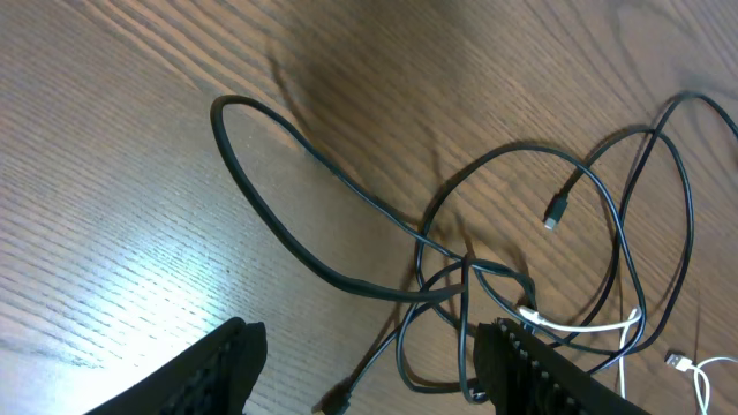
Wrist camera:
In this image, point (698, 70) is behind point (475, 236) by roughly 0.047 meters.
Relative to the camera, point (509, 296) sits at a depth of 0.316 meters.
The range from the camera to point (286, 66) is 0.248 meters.
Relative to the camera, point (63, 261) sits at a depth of 0.225 meters.
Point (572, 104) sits 0.314 meters from the camera.
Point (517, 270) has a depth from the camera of 0.315 meters.
